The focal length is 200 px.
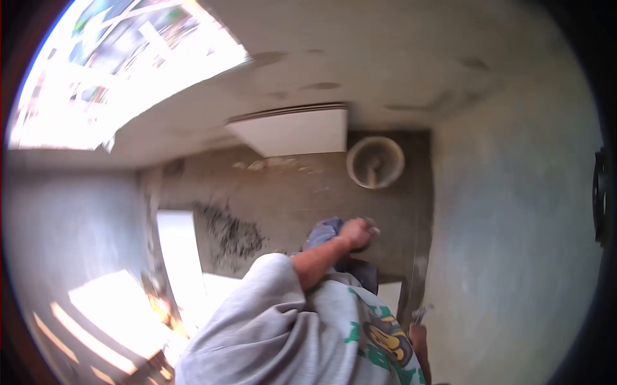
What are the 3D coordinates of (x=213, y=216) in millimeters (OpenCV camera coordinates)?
(-713, 150, 1360)

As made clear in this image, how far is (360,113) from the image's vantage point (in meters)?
0.860

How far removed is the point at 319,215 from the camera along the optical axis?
1.300 m

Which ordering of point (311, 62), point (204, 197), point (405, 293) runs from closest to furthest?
point (311, 62)
point (405, 293)
point (204, 197)

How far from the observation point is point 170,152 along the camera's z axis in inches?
46.20

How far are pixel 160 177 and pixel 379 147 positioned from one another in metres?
1.828

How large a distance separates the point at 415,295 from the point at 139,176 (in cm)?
258.2

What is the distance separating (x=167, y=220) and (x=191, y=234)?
0.349 meters

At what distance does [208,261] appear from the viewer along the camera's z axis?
1390mm

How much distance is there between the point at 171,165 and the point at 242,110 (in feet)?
3.653

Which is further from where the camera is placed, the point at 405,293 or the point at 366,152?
the point at 405,293

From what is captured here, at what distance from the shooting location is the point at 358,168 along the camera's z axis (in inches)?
39.67

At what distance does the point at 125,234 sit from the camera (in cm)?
144.4

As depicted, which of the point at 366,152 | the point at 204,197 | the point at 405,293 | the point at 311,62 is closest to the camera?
the point at 311,62

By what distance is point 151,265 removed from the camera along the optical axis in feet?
5.112

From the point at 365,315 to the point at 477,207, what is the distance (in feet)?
2.212

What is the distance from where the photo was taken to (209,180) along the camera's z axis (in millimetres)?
1384

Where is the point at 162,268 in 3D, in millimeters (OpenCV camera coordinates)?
(-1527, 751, 1557)

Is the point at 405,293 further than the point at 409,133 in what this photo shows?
Yes

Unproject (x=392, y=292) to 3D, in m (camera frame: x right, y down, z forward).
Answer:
(0.586, 0.662, 1.168)

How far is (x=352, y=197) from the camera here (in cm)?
125.8

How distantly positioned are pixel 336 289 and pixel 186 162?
153.8 cm

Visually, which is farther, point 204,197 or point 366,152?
point 204,197
